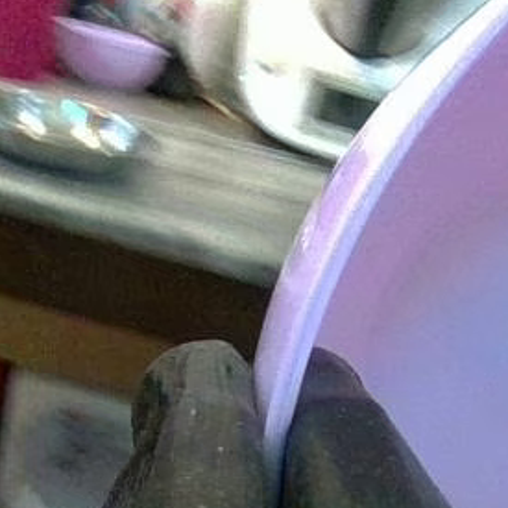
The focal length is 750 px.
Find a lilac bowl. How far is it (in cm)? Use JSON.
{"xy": [109, 58], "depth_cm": 92.5}
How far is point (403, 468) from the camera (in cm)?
6.7
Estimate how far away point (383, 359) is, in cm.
12.1
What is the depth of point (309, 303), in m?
0.075
